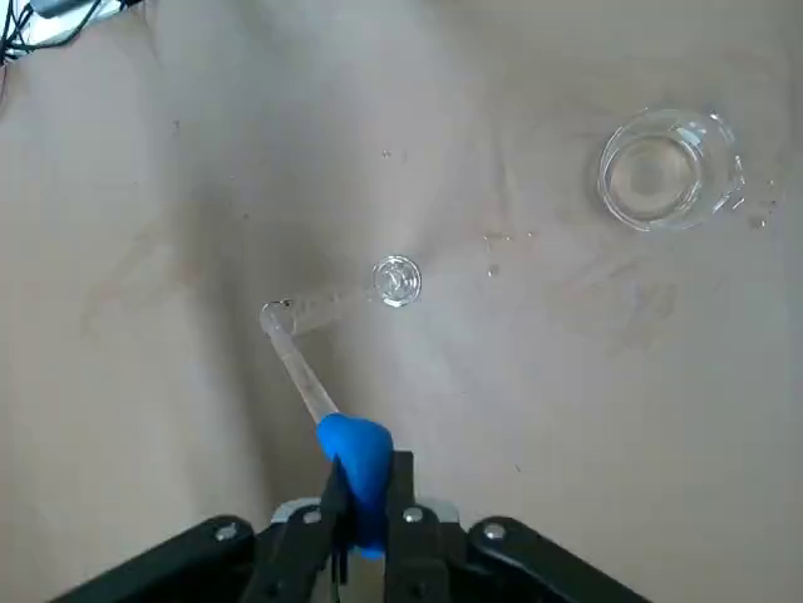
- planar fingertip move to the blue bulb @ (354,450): Left: 0.005 m; up: 0.016 m.
